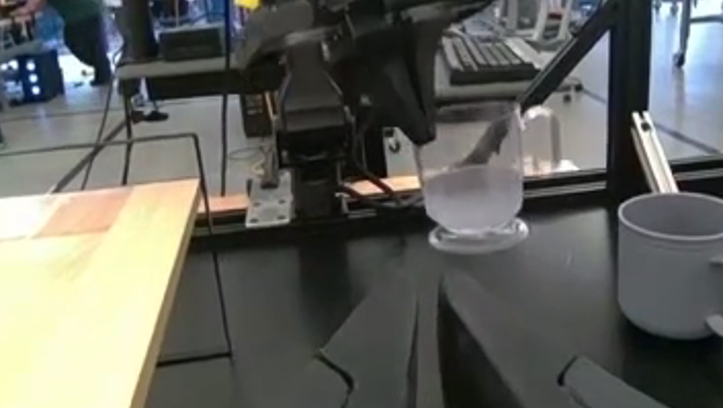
(1) If the camera pans left, does the grey mug at <691, 296> leave the frame later or earlier than whatever is at the centre right now?
Solution: Earlier.
(2) If the grey mug at <691, 296> is the target, which direction of camera turn would worsen the aim, left or right?
Solution: Left.
